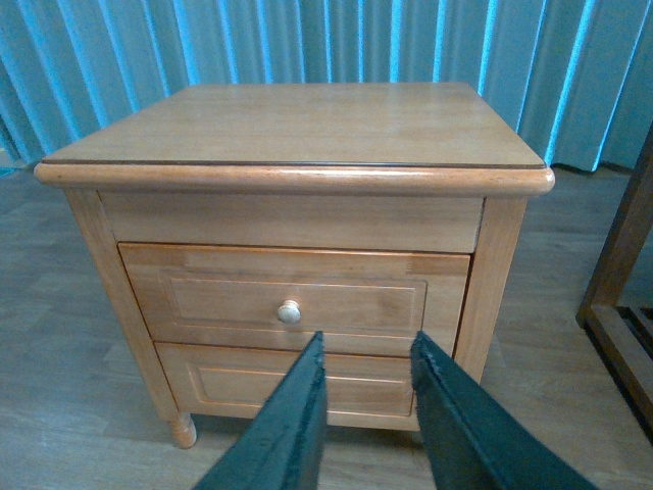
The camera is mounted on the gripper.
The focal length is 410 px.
Query: Horizontal alignment with the drawer located at (200,295) requires moving which way, left or right?
Result: Left.
Query: what is distance of the drawer located at (200,295) to the camera
(Unit: cm)
Result: About 46.0 cm.
